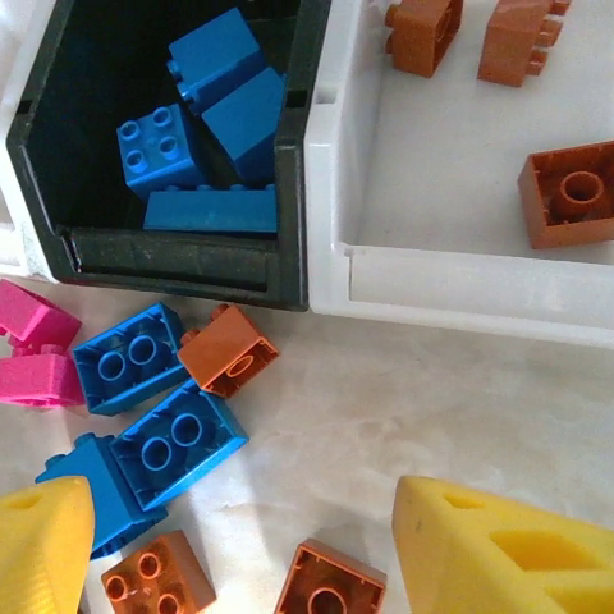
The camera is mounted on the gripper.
Prompt: Which is closer to the hand's fingertips, the pink lego @ (19,314) or the blue brick @ (184,438)?
Response: the blue brick

Prompt: Tell me the horizontal and vertical moves to align the end effector with the black container @ (100,76). A rough figure will do.
Response: 65 millimeters left / 70 millimeters up

Prompt: What is the Euclidean distance from the gripper fingertips to the blue lego @ (122,521)? A rough figure will do.
Response: 115 millimeters

Prompt: How far ahead, along the approach direction, is the black container @ (100,76) from the gripper fingers? A rough figure will do.
Response: 187 millimeters

